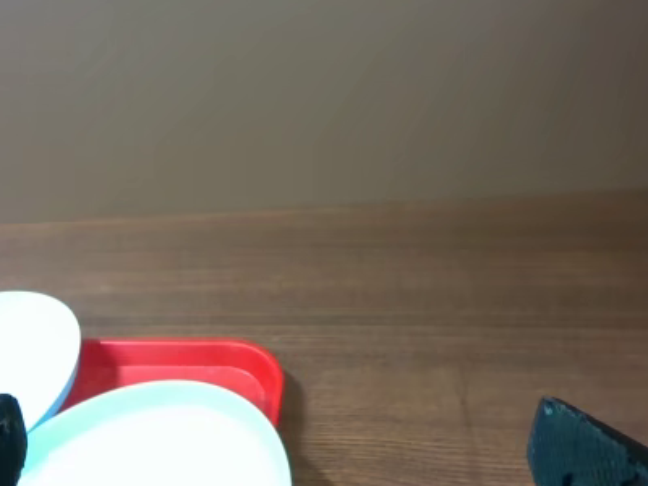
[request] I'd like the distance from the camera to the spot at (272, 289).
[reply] About 0.481 meters from the camera.
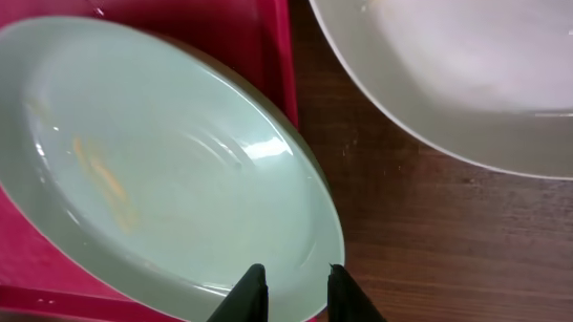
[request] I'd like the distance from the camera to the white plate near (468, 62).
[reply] About 0.121 meters from the camera.
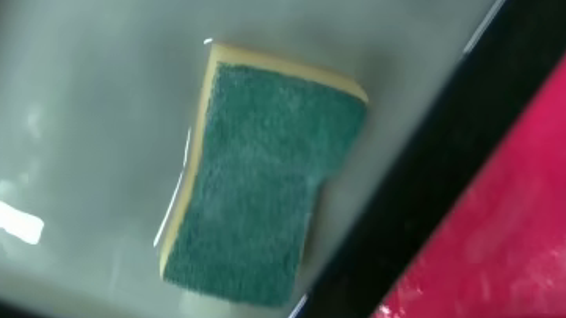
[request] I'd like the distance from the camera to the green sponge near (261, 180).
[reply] About 0.180 meters from the camera.
